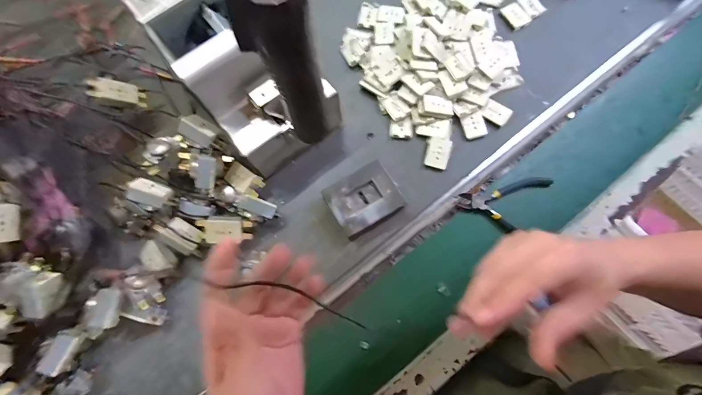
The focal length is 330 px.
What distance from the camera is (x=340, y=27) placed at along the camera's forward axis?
18.26 inches

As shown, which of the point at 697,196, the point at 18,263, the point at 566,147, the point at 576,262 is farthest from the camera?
the point at 697,196

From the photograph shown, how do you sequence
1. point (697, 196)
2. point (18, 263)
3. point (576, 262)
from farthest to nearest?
point (697, 196)
point (18, 263)
point (576, 262)

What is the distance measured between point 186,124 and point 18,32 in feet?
1.141

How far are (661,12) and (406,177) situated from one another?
17.42 inches

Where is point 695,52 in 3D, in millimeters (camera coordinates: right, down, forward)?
(516, -218, 490)

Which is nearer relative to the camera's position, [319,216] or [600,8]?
[319,216]

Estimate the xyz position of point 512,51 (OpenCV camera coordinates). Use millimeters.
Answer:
(216, -195, 437)

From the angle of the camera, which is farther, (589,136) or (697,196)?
(697,196)

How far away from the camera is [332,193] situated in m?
0.390

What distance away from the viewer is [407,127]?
422mm

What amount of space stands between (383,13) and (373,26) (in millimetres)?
23

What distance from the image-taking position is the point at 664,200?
2.686ft

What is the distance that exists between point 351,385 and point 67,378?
0.302m

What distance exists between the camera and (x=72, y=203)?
376 millimetres

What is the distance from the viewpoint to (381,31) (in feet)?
1.496

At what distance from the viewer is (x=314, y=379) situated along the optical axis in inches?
14.67

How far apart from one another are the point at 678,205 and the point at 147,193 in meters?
1.175

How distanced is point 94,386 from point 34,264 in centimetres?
14.7

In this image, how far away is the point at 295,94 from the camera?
239 mm

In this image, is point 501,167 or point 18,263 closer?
point 18,263

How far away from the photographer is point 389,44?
1.463 feet

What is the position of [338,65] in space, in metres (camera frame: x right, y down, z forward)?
(-0.017, -0.181, 0.449)
